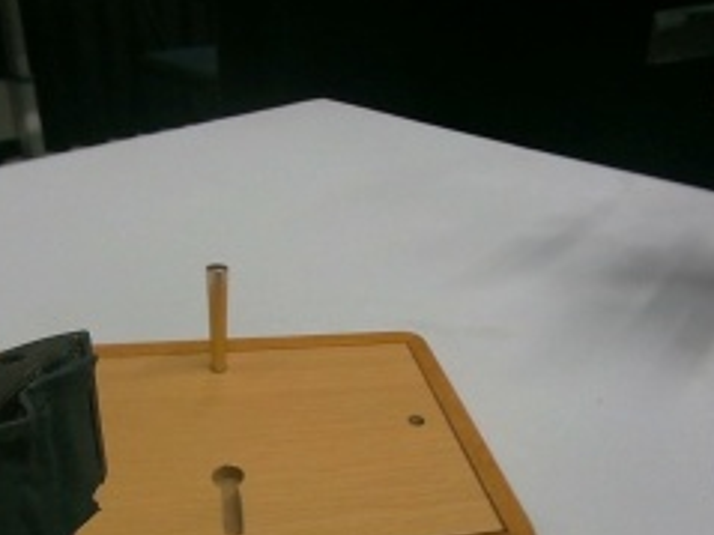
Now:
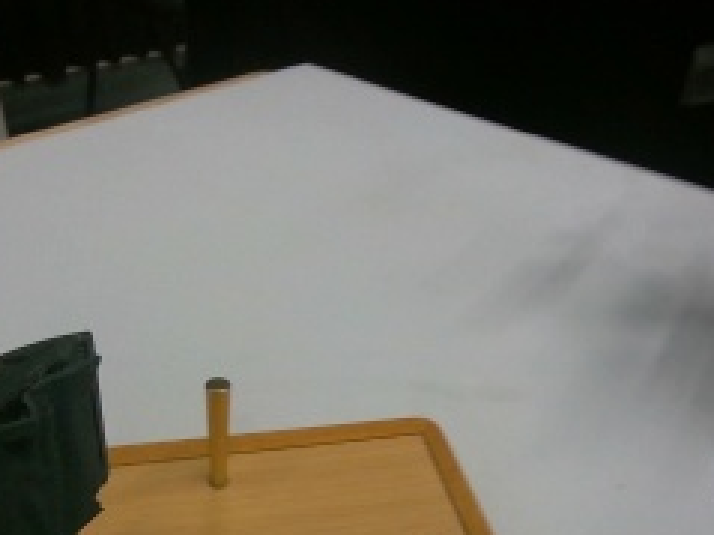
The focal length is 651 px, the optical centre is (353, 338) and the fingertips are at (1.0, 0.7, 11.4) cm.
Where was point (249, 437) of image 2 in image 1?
[247, 340]
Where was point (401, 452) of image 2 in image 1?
[387, 354]
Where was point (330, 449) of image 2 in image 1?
[320, 350]
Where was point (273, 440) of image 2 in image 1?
[269, 343]
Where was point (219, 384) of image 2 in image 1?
[218, 267]
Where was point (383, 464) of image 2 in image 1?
[370, 362]
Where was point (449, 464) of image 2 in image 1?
[431, 364]
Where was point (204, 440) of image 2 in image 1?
[206, 341]
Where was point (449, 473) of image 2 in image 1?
[430, 370]
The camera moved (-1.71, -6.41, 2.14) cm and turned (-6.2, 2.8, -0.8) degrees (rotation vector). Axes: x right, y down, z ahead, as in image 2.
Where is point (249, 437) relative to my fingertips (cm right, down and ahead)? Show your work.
In image 1: (247, 340)
Lens distortion: small
Without the rotation = (247, 340) rotated by (6.2, -2.8, 0.8) degrees = (214, 267)
Shift in y = 267 - 437 = -170 px
Pixels from centre = 267 - 338 = -71 px
Depth = (focal length × move down - pixels from centre × move ahead) / shift = (651 × (-6.41) - (-71) × 2.14) / (-170) = (-4172.91 - (-151.94)) / (-170) = -4020.97 / (-170) = 23.7 cm
Right of the camera = (x - centre x) × depth / focal length = (249 - 353) × 23.7 / 651 = -3.8 cm
Down from the camera = (y - centre y) × depth / focal length = (437 - 338) × 23.7 / 651 = 3.6 cm
Offset = (right, down, depth) - fingertips = (-3.8, 3.6, 23.7) - (1.0, 0.7, 11.4) = (-4.8, 2.9, 12.3) cm
Between the fingers? no
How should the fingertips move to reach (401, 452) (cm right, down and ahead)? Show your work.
In image 1: (387, 354)
Lens distortion: small
Without the rotation = (387, 354) rotated by (6.2, -2.8, 0.8) degrees = (355, 284)
Shift in y = 284 - 452 = -168 px
Pixels from centre = 284 - 338 = -54 px
Depth = (focal length × move down - pixels from centre × move ahead) / shift = (651 × (-6.41) - (-54) × 2.14) / (-168) = (-4172.91 - (-115.56)) / (-168) = -4057.35 / (-168) = 24.2 cm
Right of the camera = (x - centre x) × depth / focal length = (401 - 353) × 24.2 / 651 = 1.8 cm
Down from the camera = (y - centre y) × depth / focal length = (452 - 338) × 24.2 / 651 = 4.2 cm
Offset = (right, down, depth) - fingertips = (1.8, 4.2, 24.2) - (1.0, 0.7, 11.4) = (0.8, 3.5, 12.8) cm
Between the fingers? no
